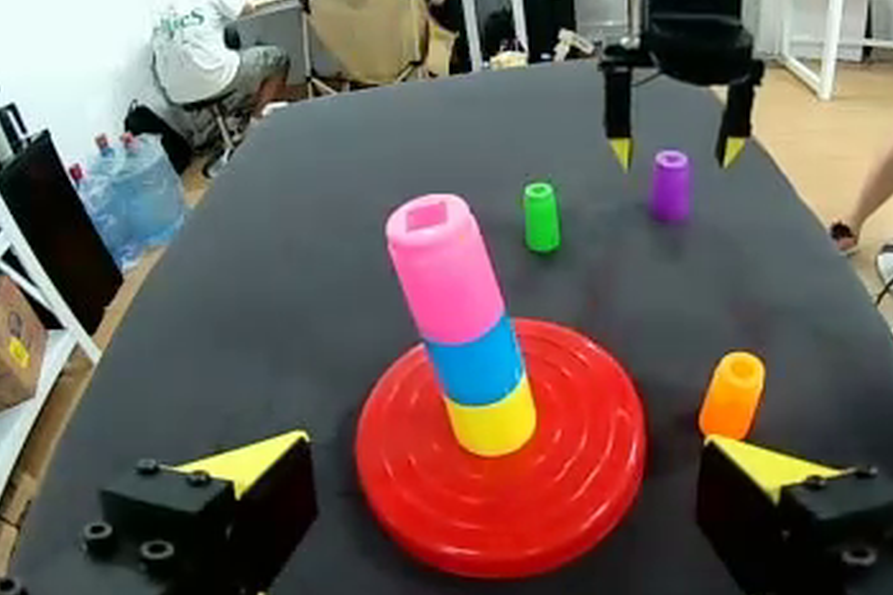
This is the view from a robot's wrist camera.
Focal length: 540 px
est. length of the pink cylinder located at x=437, y=246 (cm) = 6.3
distance between the pink cylinder located at x=437, y=246 and the green cylinder located at x=539, y=195 (cm) = 23.1
the pink cylinder located at x=437, y=246 range from camera (cm) = 20.1
the pink cylinder located at x=437, y=246 measured width (cm) = 3.6
3D distance between the purple cylinder located at x=669, y=185 and the orange plastic cylinder located at x=738, y=376 (cm) = 21.1
